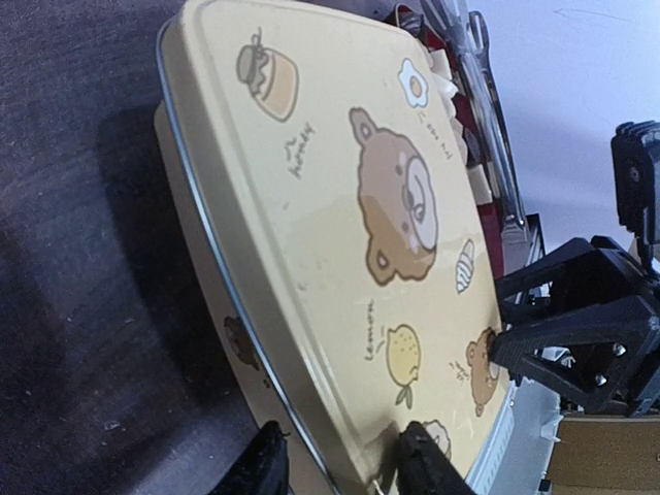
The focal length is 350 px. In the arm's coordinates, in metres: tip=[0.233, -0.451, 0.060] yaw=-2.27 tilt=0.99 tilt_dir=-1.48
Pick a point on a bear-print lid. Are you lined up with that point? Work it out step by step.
Bear-print lid: pixel (320, 154)
Going straight down, the gripper lands at: (342, 438)
Offset right in the picture ≈ -0.021 m
Offset up in the picture ≈ 0.078 m
Picture right, in the arm's axes = (cos(yaw), sin(yaw)) = (cos(-2.27), sin(-2.27)) = (-0.644, -0.765)
Picture up, in the arm's axes = (-sin(yaw), cos(yaw)) = (0.765, -0.644)
Move = offset right · picture right + offset up · picture up = -0.021 · (-0.644, -0.765) + 0.078 · (0.765, -0.644) = (0.073, -0.034) m
Goal = tip + move = (0.233, -0.451) + (0.073, -0.034) = (0.306, -0.485) m
Distance to move = √(0.073² + (-0.034)²) = 0.081 m
Lined up (within 0.02 m)? 0.081 ≥ 0.02, so no
